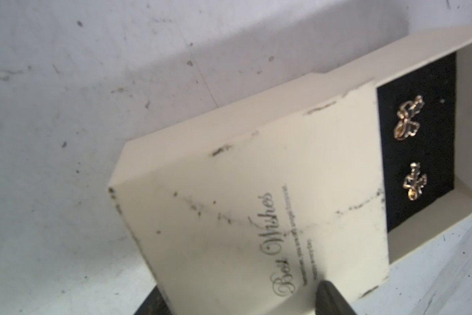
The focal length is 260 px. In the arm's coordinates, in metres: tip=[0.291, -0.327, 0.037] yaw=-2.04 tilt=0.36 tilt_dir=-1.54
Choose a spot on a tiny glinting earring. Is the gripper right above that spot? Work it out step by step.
Tiny glinting earring: pixel (406, 128)
Where the gripper would land: (233, 291)
Offset right in the image ≈ 0.074 m
Offset up in the image ≈ 0.052 m
Image right, in the arm's axes = (cos(yaw), sin(yaw)) = (cos(-2.04), sin(-2.04)) = (-0.452, -0.892)
Image up, in the arm's axes = (-sin(yaw), cos(yaw)) = (0.892, -0.452)
Move = offset right × image right + offset up × image up = 0.074 × (-0.452, -0.892) + 0.052 × (0.892, -0.452) = (0.013, -0.090) m
Goal = tip + move = (0.291, -0.327) + (0.013, -0.090) = (0.304, -0.417) m
Length of the move = √(0.013² + (-0.090)²) = 0.091 m
Lined up (within 0.02 m)? 0.091 ≥ 0.02, so no
